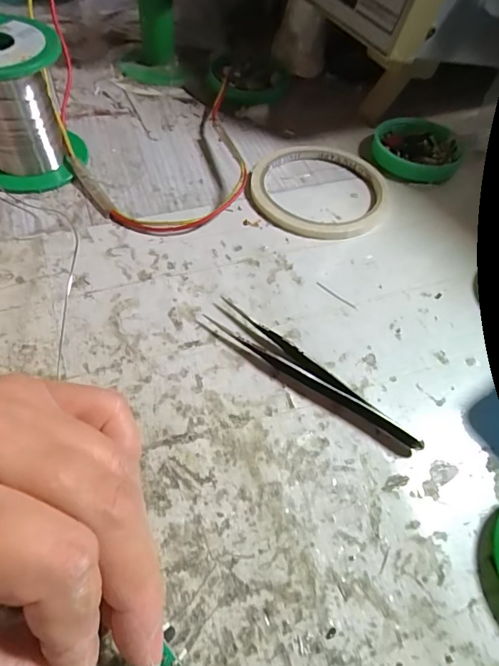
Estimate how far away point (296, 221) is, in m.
0.278
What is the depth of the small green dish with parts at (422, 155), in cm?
30.7
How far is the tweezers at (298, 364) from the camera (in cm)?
19.9
